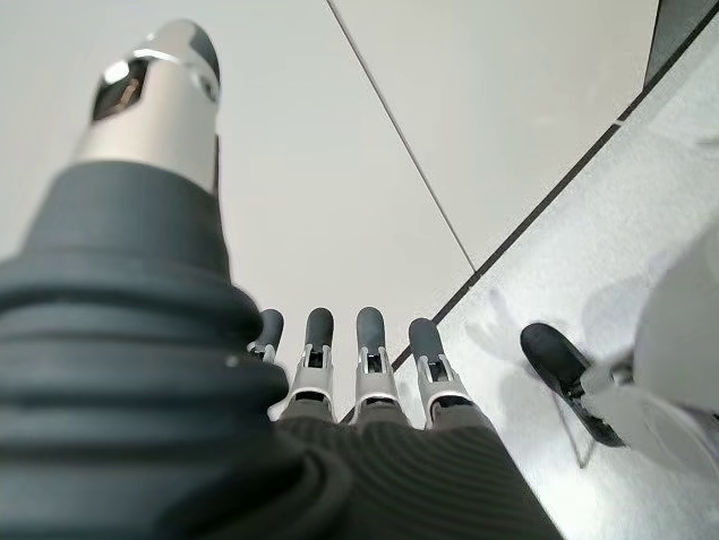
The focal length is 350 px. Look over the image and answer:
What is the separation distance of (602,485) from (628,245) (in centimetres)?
36.2

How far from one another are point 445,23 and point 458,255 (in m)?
0.322

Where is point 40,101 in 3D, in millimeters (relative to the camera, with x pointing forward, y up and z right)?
(172, 88, -166)

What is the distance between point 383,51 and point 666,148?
24.33 inches

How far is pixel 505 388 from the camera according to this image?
2.074ft

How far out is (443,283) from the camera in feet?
1.885

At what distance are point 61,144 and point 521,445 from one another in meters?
0.680

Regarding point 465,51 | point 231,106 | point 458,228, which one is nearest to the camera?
point 231,106

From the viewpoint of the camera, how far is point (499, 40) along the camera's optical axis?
0.350 meters

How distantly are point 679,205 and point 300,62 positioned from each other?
0.662 m

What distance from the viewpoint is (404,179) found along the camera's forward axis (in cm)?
37.9

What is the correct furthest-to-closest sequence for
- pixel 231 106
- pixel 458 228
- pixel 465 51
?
pixel 458 228 > pixel 465 51 > pixel 231 106

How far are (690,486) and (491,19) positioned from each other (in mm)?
619

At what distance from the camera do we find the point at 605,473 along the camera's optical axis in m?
0.552

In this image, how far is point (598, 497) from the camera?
547 millimetres

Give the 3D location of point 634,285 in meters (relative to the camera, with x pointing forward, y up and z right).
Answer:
(0.602, -0.022, 0.428)

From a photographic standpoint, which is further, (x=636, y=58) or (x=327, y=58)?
(x=636, y=58)

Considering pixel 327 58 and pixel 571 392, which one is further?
pixel 571 392

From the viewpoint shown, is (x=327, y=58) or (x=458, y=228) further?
(x=458, y=228)

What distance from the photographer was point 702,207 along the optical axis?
59.6 centimetres

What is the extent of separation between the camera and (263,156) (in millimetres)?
265

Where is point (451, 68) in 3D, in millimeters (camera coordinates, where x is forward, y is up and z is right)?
(332, 189, 85)

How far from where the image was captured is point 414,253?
47.5 centimetres
